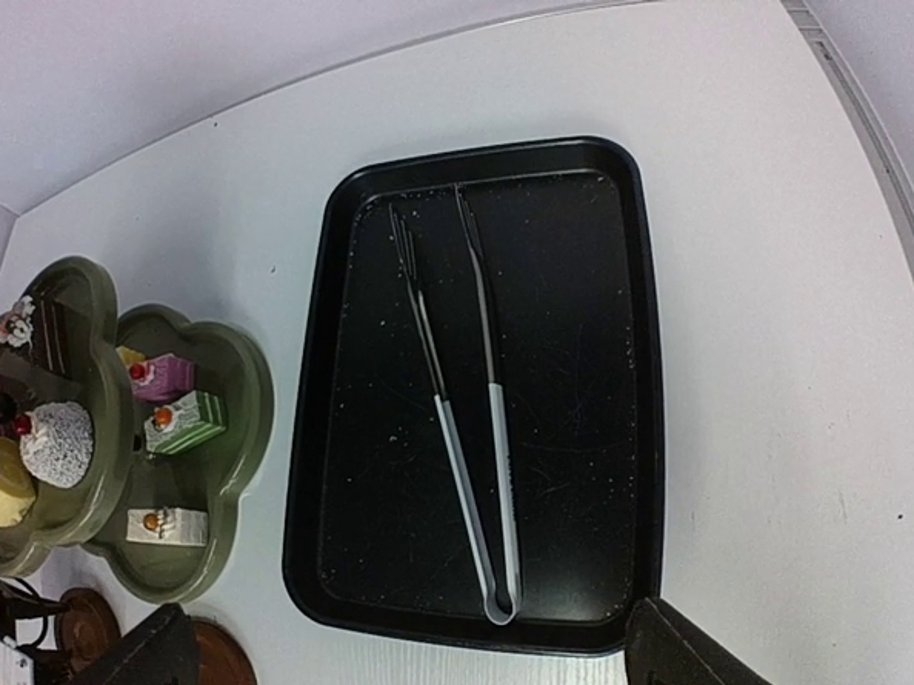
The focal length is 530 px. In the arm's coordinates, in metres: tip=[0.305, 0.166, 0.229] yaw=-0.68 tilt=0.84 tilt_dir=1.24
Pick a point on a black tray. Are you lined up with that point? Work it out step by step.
Black tray: at (376, 554)
Going straight down, the gripper lands at: (548, 565)
Gap right in the image ~ -0.114 m
Gap up in the image ~ 0.009 m
Image right, in the arm's axes = (cos(yaw), sin(yaw)) = (cos(-0.68), sin(-0.68)) = (0.778, -0.629)
Image up, in the arm's axes = (-sin(yaw), cos(yaw)) = (0.629, 0.778)
Move = gap right * image right + gap up * image up = -0.114 * (0.778, -0.629) + 0.009 * (0.629, 0.778) = (-0.083, 0.079) m
Target = tip + move = (0.305, 0.166) + (-0.083, 0.079) = (0.222, 0.245) m
Length of the move = sqrt((-0.083)**2 + 0.079**2) = 0.115 m
Lined up (within 0.02 m)? 0.115 >= 0.02, so no
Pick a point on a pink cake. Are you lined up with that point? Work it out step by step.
Pink cake: at (165, 377)
Going straight down, the gripper lands at: (548, 565)
Gap right in the image ~ -0.288 m
Gap up in the image ~ 0.143 m
Image right, in the arm's axes = (cos(yaw), sin(yaw)) = (cos(-0.68), sin(-0.68)) = (0.778, -0.629)
Image up, in the arm's axes = (-sin(yaw), cos(yaw)) = (0.629, 0.778)
Move = gap right * image right + gap up * image up = -0.288 * (0.778, -0.629) + 0.143 * (0.629, 0.778) = (-0.134, 0.292) m
Target = tip + move = (0.305, 0.166) + (-0.134, 0.292) = (0.171, 0.458) m
Length of the move = sqrt((-0.134)**2 + 0.292**2) = 0.321 m
Lined up (within 0.02 m)? 0.321 >= 0.02, so no
